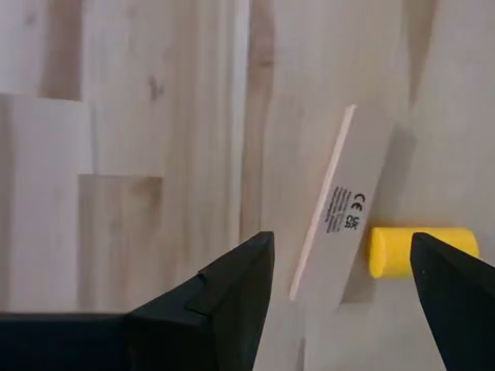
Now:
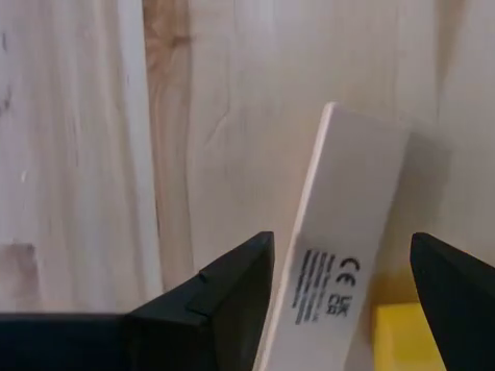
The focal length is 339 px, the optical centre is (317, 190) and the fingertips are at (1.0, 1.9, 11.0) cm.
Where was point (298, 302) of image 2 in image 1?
[329, 218]
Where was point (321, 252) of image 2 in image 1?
[344, 189]
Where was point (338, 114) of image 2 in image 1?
[356, 111]
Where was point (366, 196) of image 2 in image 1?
[369, 159]
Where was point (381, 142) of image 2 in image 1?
[379, 129]
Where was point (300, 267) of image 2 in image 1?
[331, 197]
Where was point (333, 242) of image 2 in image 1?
[350, 184]
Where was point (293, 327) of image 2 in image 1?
[325, 235]
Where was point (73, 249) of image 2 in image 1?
[187, 184]
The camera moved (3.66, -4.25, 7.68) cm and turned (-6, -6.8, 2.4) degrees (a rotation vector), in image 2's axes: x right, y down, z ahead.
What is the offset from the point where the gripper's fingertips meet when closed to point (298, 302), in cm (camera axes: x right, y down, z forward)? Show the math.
Same point in image 1: (329, 218)
Lens distortion: small
Without the rotation = (329, 218) rotated by (6, 6.8, -2.4) degrees = (370, 181)
Parallax in y = 181 − 302 = -121 px
Pixels from centre = 181 − 190 = -9 px
Depth = (focal length × move down − pixels from centre × move ahead) ÷ parallax = (339 × (-4.25) − (-9) × 7.68) ÷ (-121) = (-1440.75 − (-69.12)) ÷ (-121) = -1371.63 ÷ (-121) = 11.3 cm
Right of the camera = (x − centre x) × depth ÷ focal length = (298 − 317) × 11.3 ÷ 339 = -0.6 cm
Down from the camera = (y − centre y) × depth ÷ focal length = (302 − 190) × 11.3 ÷ 339 = 3.7 cm
From the fingertips = (right, down, depth) − fingertips = (-0.6, 3.7, 11.3) − (1.0, 1.9, 11.0) = (-1.6, 1.8, 0.3) cm
Between the fingers? no
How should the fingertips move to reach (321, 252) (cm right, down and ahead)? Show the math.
Same point in image 1: (344, 189)
Lens distortion: small
Without the rotation = (344, 189) rotated by (6, 6.8, -2.4) degrees = (385, 151)
Parallax in y = 151 − 252 = -101 px
Pixels from centre = 151 − 190 = -39 px
Depth = (focal length × move down − pixels from centre × move ahead) ÷ parallax = (339 × (-4.25) − (-39) × 7.68) ÷ (-101) = (-1440.75 − (-299.52)) ÷ (-101) = -1141.23 ÷ (-101) = 11.3 cm
Right of the camera = (x − centre x) × depth ÷ focal length = (321 − 317) × 11.3 ÷ 339 = 0.1 cm
Down from the camera = (y − centre y) × depth ÷ focal length = (252 − 190) × 11.3 ÷ 339 = 2.1 cm
From the fingertips = (right, down, depth) − fingertips = (0.1, 2.1, 11.3) − (1.0, 1.9, 11.0) = (-0.9, 0.2, 0.3) cm
Between the fingers? yes
